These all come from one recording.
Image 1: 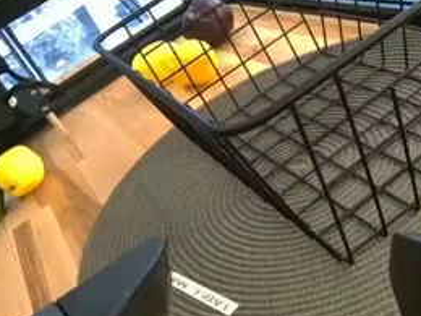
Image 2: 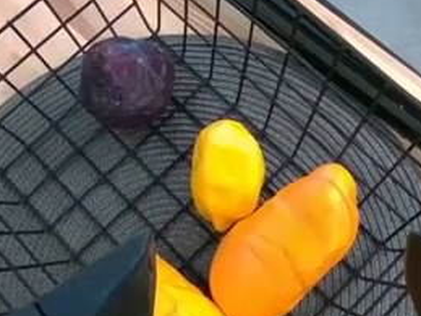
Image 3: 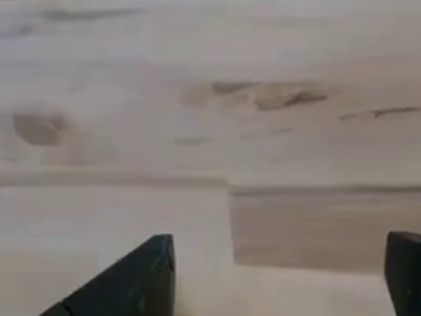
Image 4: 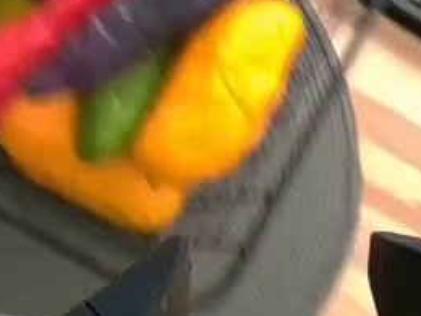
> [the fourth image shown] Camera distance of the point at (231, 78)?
9.7 inches.
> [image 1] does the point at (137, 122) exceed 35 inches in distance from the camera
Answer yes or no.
No.
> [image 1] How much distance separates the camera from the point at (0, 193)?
22.7 inches.
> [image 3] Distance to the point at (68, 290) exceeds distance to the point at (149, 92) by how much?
1.9 inches.
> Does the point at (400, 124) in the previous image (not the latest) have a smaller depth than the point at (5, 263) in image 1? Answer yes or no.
Yes.
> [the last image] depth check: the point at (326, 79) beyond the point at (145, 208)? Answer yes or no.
Yes.
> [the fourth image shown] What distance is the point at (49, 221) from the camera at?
12.1 inches.
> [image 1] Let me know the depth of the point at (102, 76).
29.9 inches.
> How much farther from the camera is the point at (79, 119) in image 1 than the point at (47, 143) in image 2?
11.7 inches.
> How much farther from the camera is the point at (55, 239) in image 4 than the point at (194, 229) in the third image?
1.9 inches.
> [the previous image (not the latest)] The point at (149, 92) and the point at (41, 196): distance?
3.5 inches.
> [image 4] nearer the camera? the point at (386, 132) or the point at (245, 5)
The point at (245, 5).
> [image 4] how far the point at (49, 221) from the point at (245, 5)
6.5 inches.
